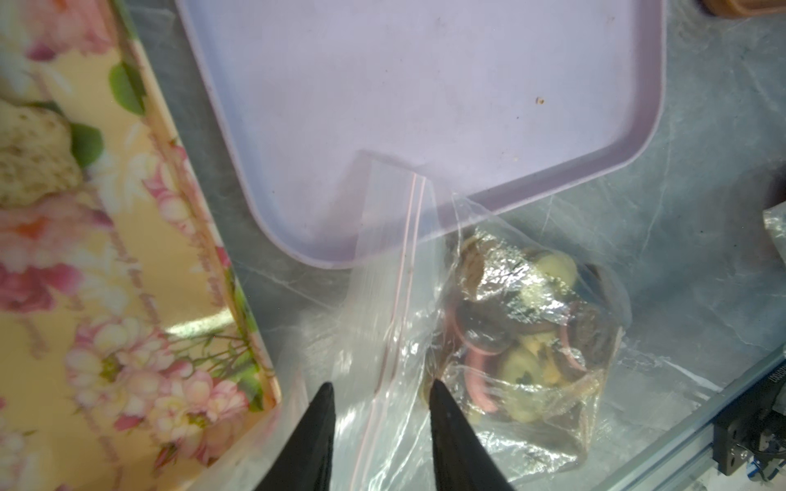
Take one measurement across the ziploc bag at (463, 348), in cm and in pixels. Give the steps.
Real size: about 14.9 cm
Endpoints: (339, 322), (606, 379)
Size in pixels = sqrt((606 - 339)^2 + (379 - 322)^2) = 273 px
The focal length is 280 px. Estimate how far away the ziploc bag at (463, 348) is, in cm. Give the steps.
Depth = focal length * real size / size in pixels = 280 * 14.9 / 273 = 15.3 cm
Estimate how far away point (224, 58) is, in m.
0.099
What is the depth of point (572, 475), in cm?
21.1
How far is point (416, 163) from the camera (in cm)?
12.8
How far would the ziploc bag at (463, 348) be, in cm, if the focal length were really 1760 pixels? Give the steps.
Depth = focal length * real size / size in pixels = 1760 * 14.9 / 273 = 96.1 cm
